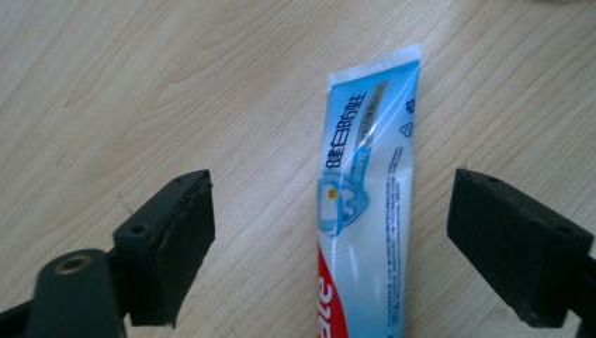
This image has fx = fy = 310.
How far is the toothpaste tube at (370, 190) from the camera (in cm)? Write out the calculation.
Real size ≈ 4.4 cm
Opposite edges: (318, 187), (410, 193)
Size in the image = √((410 − 318)² + (193 − 187)²) = 92 px
Distance from the camera = focal length × real size / size in the image = 310 × 4.4 / 92 = 14.8 cm
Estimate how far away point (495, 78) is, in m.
0.16
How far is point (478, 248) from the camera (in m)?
0.09
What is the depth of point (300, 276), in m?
0.18
